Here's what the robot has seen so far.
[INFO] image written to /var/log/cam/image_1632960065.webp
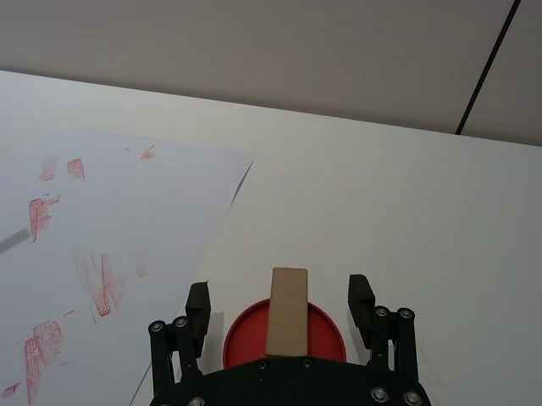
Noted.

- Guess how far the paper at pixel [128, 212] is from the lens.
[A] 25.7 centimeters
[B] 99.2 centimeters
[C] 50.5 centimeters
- [A]
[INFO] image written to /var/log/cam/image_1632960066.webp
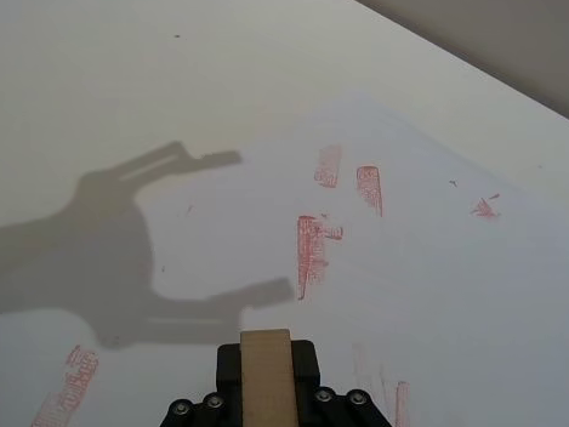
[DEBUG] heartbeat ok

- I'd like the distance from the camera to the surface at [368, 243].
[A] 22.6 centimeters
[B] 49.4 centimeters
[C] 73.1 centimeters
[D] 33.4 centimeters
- [A]
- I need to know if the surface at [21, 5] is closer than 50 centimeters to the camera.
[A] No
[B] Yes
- [B]
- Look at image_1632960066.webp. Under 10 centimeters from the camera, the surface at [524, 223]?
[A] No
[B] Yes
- [A]
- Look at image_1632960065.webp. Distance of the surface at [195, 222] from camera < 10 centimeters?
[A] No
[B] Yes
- [A]
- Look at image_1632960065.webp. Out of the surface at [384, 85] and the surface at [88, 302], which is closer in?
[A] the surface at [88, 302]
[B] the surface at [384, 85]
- [A]
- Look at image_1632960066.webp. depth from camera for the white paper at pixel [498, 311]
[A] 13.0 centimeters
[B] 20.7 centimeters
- [B]
